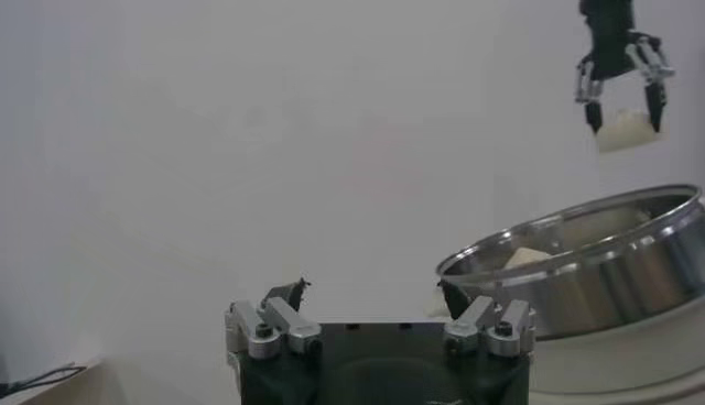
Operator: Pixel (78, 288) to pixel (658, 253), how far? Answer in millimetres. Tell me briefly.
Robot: The distance of pixel (78, 288) from pixel (658, 253) is about 883 mm.
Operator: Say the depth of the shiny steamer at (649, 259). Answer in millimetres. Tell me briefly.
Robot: The shiny steamer at (649, 259) appears at a camera distance of 293 mm.
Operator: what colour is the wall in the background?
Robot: the wall is a plain greyish white.
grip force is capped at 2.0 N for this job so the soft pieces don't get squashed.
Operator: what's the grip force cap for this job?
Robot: 2.0 N
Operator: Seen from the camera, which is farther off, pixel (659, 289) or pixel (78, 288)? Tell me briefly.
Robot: As for pixel (659, 289) and pixel (78, 288), the farther away is pixel (78, 288).
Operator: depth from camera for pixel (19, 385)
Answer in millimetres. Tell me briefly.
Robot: The camera sees pixel (19, 385) at a depth of 620 mm.
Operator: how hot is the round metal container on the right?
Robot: can't tell from the photo
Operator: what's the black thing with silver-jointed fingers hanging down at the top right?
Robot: it's a robot gripper holding a pale piece of something.
